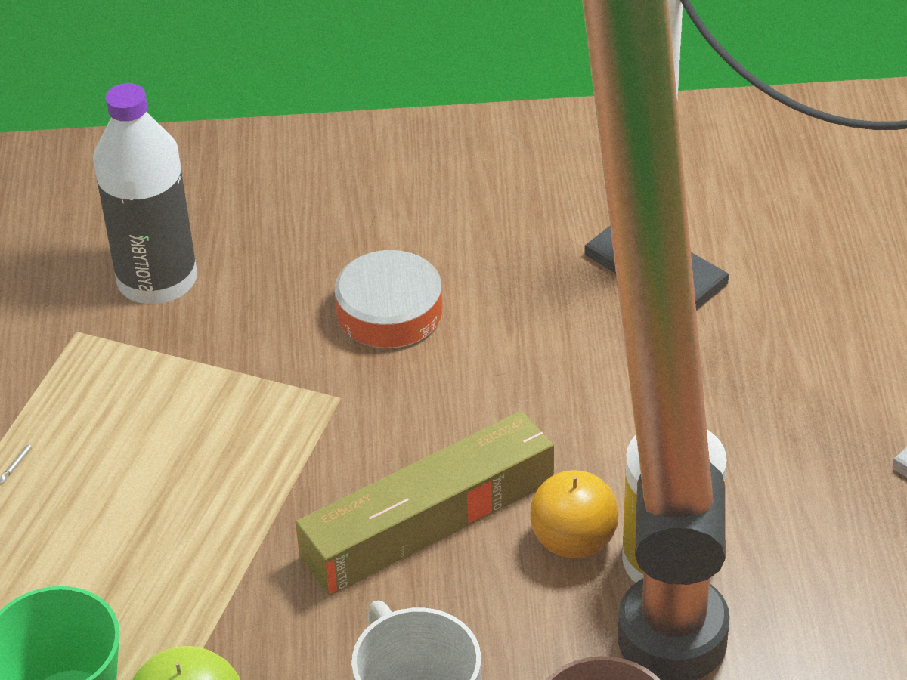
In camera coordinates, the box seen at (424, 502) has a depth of 1.5m.
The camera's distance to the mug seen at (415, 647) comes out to 1.4m.
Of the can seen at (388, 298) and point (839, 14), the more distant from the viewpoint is point (839, 14).
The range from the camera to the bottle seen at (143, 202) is 1.7m.
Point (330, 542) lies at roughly 1.5m from the camera.
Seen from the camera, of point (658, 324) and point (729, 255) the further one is point (729, 255).
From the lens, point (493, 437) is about 1.6m away.
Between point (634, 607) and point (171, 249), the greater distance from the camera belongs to point (171, 249).
